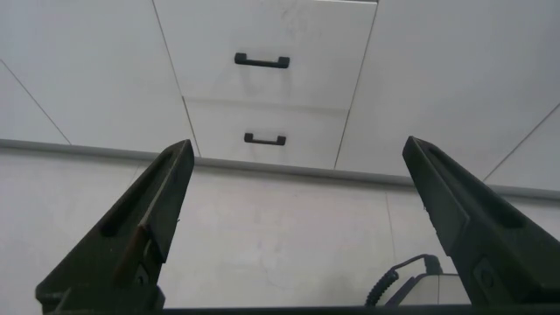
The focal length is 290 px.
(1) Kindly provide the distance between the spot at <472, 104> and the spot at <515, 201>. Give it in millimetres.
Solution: About 489 millimetres apart.
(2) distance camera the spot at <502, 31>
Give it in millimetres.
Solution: 466 millimetres, roughly.
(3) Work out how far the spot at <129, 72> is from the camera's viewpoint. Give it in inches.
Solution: About 23.5 inches from the camera.
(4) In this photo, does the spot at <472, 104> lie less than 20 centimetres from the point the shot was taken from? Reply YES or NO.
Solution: NO.
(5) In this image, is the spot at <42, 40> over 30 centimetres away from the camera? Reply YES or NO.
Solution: YES.
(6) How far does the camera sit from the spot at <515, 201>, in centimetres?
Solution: The depth is 85.4 centimetres.
